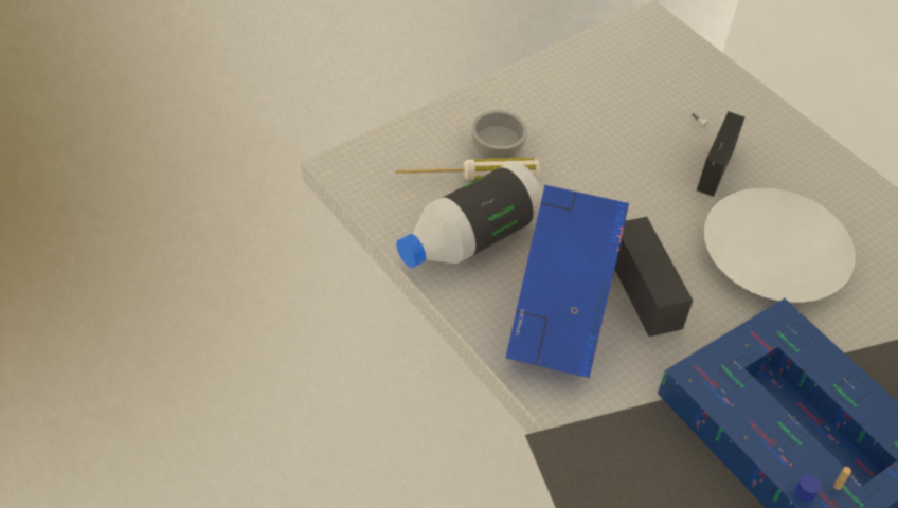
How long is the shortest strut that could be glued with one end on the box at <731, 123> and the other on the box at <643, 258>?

about 105 millimeters

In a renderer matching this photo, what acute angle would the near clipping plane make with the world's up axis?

about 50°

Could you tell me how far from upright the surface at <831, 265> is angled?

about 68°

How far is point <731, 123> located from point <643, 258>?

about 219 millimeters

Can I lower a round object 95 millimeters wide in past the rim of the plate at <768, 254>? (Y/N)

Y

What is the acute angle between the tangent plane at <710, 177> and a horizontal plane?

about 90°

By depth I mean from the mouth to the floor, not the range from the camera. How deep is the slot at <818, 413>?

about 28 millimeters

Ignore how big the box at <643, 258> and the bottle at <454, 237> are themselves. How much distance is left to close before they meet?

about 68 millimeters

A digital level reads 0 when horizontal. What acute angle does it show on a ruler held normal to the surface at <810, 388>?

about 0°

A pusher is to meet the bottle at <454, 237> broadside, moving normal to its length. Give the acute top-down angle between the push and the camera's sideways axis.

about 49°

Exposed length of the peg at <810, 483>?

about 15 millimeters

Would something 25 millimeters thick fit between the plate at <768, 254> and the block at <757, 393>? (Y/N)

N

